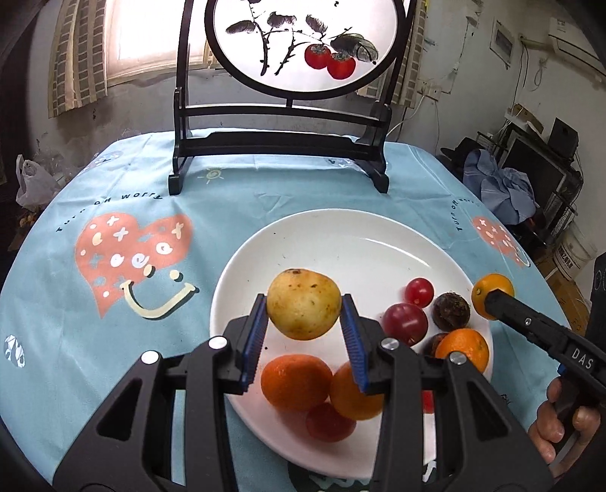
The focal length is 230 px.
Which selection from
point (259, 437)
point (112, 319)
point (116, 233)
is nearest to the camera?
point (259, 437)

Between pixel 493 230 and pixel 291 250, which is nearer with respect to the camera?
pixel 291 250

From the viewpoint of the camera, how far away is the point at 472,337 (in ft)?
0.41

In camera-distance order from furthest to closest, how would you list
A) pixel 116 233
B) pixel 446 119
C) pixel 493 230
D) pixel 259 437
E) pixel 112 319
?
1. pixel 446 119
2. pixel 493 230
3. pixel 116 233
4. pixel 112 319
5. pixel 259 437

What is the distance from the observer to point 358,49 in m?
0.26

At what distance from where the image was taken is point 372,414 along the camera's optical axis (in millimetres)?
97

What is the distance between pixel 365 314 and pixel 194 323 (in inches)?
5.85

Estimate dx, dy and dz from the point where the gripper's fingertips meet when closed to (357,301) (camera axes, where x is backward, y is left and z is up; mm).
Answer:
(-79, -51, -23)

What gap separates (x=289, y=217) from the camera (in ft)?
0.77

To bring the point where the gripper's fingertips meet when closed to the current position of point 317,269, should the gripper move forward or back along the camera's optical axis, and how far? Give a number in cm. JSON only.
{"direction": "forward", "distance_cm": 9.8}

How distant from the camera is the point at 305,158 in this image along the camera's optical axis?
428 millimetres

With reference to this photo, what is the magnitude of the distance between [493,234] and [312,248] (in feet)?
1.20

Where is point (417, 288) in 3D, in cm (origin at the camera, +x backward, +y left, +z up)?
(-19.6, -10.7, -4.5)

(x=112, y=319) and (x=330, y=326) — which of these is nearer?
(x=330, y=326)

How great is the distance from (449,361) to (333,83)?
371 millimetres

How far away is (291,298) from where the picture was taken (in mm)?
106

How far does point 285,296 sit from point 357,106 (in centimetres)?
104.7

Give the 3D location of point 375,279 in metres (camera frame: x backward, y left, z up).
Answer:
(-0.231, -0.074, -0.041)

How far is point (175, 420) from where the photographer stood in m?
0.11

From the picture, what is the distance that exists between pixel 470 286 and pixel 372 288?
11.6 cm

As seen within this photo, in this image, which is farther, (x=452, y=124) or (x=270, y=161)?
(x=452, y=124)

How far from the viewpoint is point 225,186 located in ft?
1.03

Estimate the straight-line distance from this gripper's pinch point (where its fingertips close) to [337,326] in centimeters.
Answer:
7.4

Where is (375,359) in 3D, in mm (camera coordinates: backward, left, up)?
(-74, -26, -43)

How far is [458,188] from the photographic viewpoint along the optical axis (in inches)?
17.53

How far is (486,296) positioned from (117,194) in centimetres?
44.5

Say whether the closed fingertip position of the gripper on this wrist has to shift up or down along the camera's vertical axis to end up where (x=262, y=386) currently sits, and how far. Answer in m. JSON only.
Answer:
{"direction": "down", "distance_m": 0.053}
